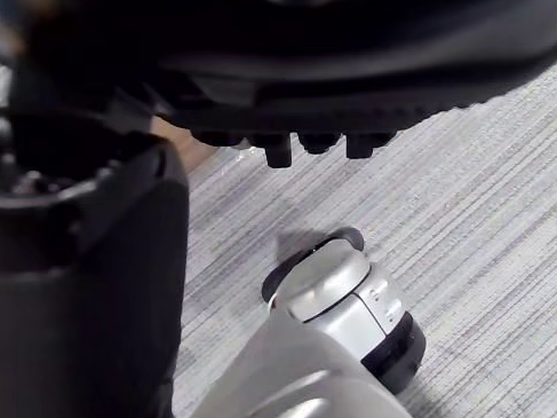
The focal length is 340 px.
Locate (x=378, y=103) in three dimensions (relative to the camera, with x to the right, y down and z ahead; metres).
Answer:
(0.017, -0.018, 0.061)

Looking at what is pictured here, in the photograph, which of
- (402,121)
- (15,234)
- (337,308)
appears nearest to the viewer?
(15,234)

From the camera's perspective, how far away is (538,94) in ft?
1.993

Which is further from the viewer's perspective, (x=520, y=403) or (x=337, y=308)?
(x=520, y=403)

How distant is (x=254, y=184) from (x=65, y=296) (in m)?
0.578

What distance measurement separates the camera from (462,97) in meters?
0.064

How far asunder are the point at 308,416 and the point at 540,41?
4.05 inches

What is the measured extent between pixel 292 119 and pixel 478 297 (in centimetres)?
62.2

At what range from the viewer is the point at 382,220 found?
593 mm

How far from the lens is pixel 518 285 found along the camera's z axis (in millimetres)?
565

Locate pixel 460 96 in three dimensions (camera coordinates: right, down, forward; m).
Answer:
(0.033, -0.020, 0.064)

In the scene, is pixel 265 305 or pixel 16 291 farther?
pixel 265 305

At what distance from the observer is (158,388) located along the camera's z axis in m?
0.060

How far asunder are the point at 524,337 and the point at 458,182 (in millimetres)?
268

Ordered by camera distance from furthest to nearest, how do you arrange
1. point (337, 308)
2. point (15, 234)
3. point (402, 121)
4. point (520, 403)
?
point (520, 403)
point (337, 308)
point (402, 121)
point (15, 234)

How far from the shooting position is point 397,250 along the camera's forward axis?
0.584 meters

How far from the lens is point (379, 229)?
0.591 m

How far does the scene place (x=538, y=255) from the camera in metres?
0.568

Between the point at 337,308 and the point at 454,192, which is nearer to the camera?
the point at 337,308

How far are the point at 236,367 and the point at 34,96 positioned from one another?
0.150 metres

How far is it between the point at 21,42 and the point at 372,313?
27.6cm

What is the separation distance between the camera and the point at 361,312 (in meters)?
0.276

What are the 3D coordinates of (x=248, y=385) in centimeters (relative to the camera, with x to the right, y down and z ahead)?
(-1.2, 6.9, 13.4)
